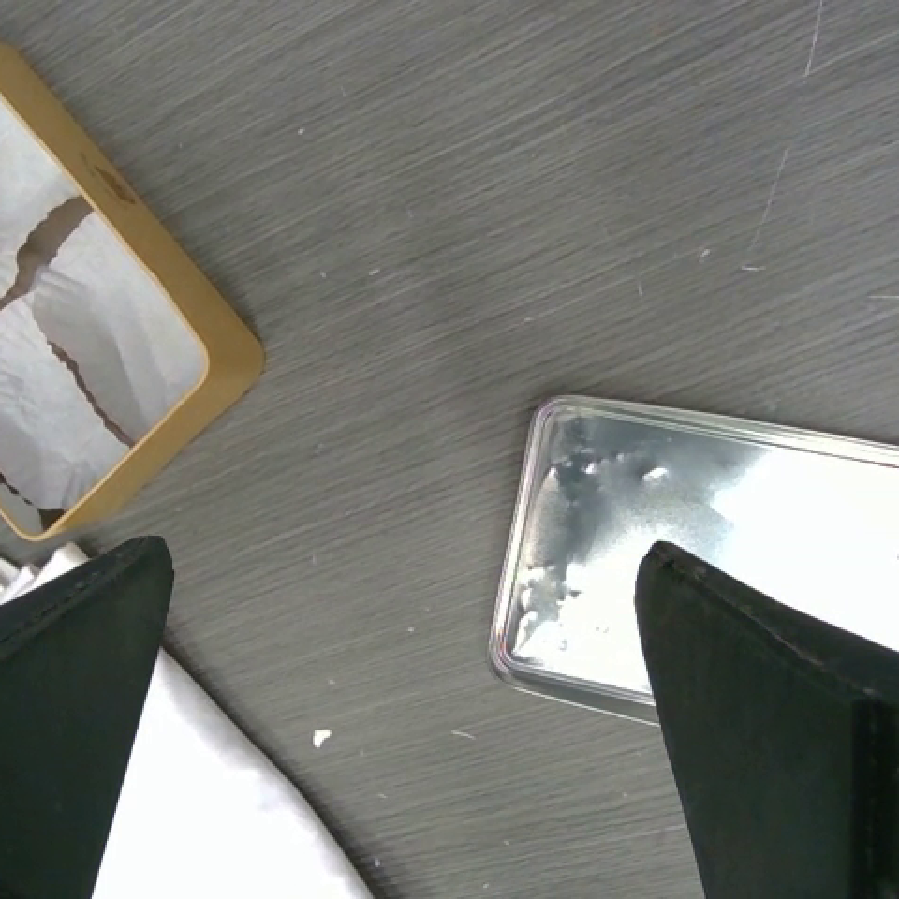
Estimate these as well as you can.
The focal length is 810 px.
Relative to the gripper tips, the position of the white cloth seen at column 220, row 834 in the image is lower.
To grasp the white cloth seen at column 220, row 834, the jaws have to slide left.
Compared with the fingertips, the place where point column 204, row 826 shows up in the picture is lower.
